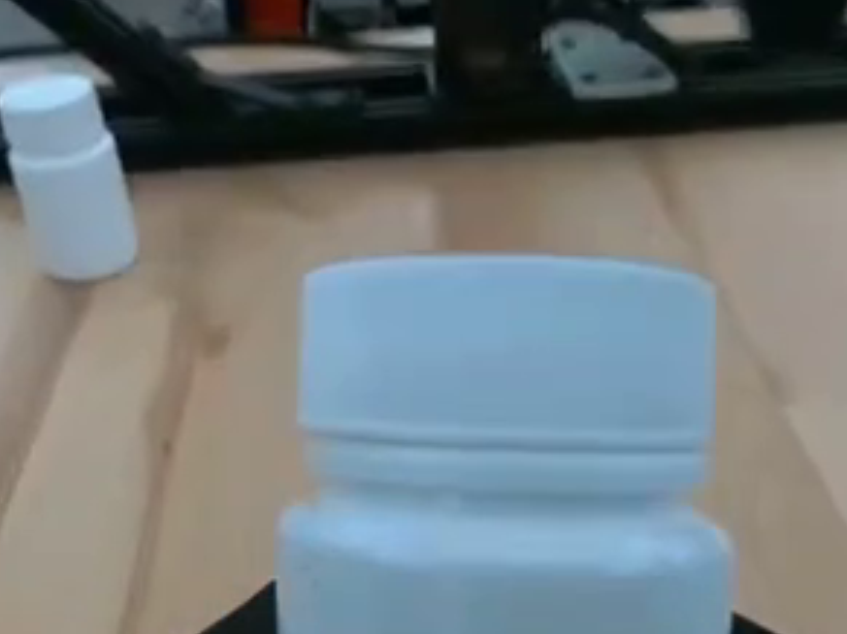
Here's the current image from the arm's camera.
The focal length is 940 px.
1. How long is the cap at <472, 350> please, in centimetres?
3.4 cm.
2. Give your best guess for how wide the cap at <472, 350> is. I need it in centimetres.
1.4 cm.
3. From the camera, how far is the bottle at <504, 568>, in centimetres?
6.8 cm.
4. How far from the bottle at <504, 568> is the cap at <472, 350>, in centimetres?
1.6 cm.
